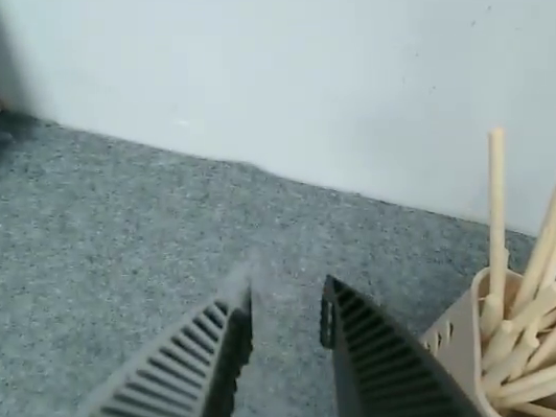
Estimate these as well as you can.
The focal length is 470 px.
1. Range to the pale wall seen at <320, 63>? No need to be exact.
Looks like 353 millimeters.
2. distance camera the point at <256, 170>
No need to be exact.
Its depth is about 452 millimeters.
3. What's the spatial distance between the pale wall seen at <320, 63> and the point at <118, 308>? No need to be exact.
Around 239 millimeters, point to point.
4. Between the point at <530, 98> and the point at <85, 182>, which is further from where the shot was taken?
The point at <85, 182> is the farther one.
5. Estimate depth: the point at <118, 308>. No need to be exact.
Close to 360 millimeters.
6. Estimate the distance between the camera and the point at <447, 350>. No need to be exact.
Close to 234 millimeters.
